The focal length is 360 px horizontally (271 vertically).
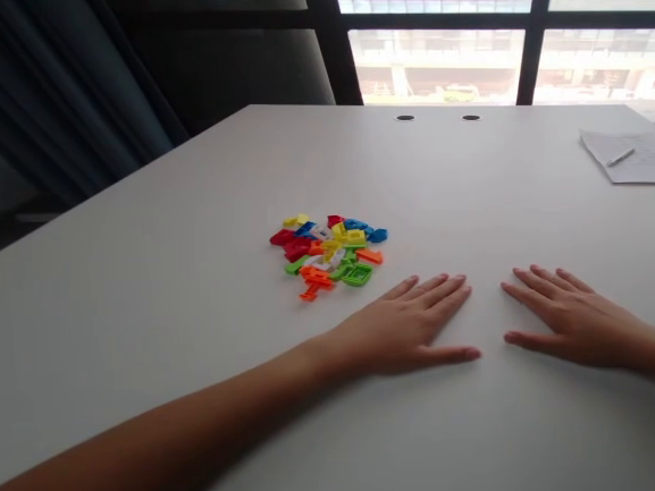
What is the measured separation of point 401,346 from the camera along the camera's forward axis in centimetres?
35.7

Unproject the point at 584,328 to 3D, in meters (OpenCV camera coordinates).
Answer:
(0.240, 0.112, 0.294)

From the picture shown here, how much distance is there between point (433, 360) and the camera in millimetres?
355

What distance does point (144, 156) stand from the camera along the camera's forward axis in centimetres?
191.1

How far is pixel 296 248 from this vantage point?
560 mm

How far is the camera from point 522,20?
1.094 m

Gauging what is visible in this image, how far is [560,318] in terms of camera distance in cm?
31.5

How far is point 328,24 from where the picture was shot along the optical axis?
140.1cm

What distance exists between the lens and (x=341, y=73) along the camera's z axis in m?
1.541

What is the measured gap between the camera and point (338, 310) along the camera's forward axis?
0.470 meters
